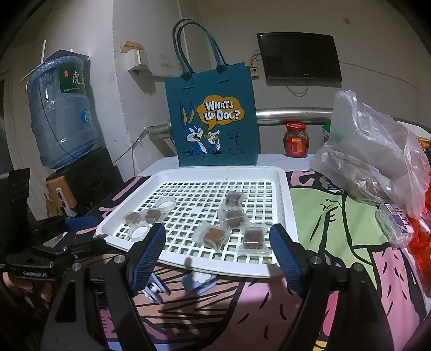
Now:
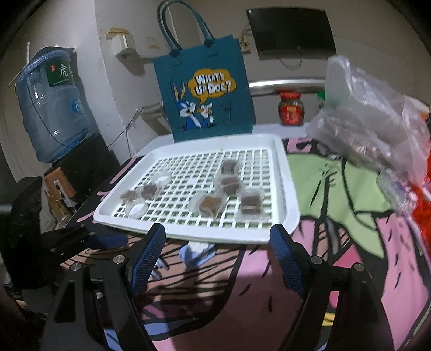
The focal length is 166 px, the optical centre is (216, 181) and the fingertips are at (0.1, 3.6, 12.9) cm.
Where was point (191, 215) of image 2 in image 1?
[194, 245]
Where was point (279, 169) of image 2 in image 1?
[281, 203]
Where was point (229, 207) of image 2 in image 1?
[231, 239]
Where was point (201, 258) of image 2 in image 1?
[202, 287]
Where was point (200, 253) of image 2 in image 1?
[202, 283]
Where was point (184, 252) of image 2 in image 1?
[186, 280]
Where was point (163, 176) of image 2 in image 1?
[168, 201]
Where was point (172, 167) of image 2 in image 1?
[176, 192]
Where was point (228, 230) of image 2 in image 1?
[230, 263]
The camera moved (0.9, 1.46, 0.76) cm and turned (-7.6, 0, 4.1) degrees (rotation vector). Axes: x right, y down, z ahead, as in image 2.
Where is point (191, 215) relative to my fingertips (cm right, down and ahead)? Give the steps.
In image 1: (194, 245)
Lens distortion: small
Corrected for the turn = (194, 245) rotated by (7.6, 0, -4.1) degrees = (199, 222)
Disparity in x = 199 - 191 = 8 px, too small to triangulate
Estimated depth ≈ 22.4 cm
Right of the camera ≈ -3.5 cm
Down from the camera ≈ 4.8 cm
From the fingertips = (right, down, depth) - fingertips = (-3.5, 4.8, 22.4) - (0.1, 3.6, 12.9) = (-3.6, 1.2, 9.5) cm
If I closed now, would that point be between the fingertips? no
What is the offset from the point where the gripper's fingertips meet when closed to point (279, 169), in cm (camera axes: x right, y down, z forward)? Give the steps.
In image 1: (281, 203)
Lens distortion: small
Corrected for the turn = (281, 203) rotated by (7.6, 0, -4.1) degrees = (281, 176)
Disparity in y = 176 - 169 = 7 px, too small to triangulate
Estimated depth ≈ 24.1 cm
Right of the camera ≈ 9.6 cm
Down from the camera ≈ -1.8 cm
From the fingertips = (right, down, depth) - fingertips = (9.6, -1.8, 24.1) - (0.1, 3.6, 12.9) = (9.5, -5.4, 11.2) cm
If I closed now, would that point be between the fingertips? no
